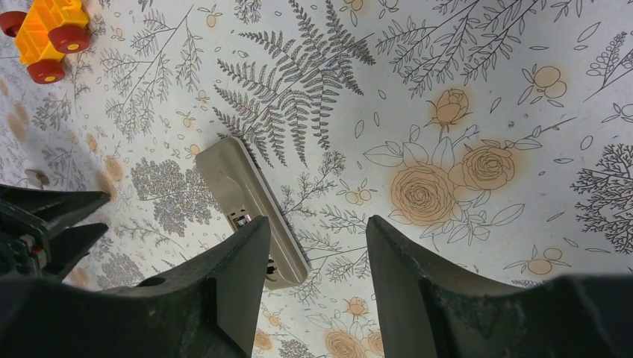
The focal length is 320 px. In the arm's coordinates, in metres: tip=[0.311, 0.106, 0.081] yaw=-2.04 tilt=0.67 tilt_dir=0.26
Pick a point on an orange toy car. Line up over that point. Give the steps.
Orange toy car: at (47, 30)
Going straight down, the gripper lands at: (374, 169)
Offset right in the picture: about -0.295 m
Offset up in the picture: about 0.093 m
Picture right, in the arm's axes = (cos(yaw), sin(yaw)) = (cos(-2.04), sin(-2.04)) = (-0.452, -0.892)
Picture up, in the arm's axes = (-sin(yaw), cos(yaw)) = (0.892, -0.452)
Move = offset right * picture right + offset up * picture up = -0.295 * (-0.452, -0.892) + 0.093 * (0.892, -0.452) = (0.216, 0.221) m
New position = tip + move = (0.311, 0.106) + (0.216, 0.221) = (0.527, 0.327) m
Length of the move = sqrt(0.216^2 + 0.221^2) = 0.309 m
Lined up before the move (within 0.02 m)? 0.309 >= 0.02, so no
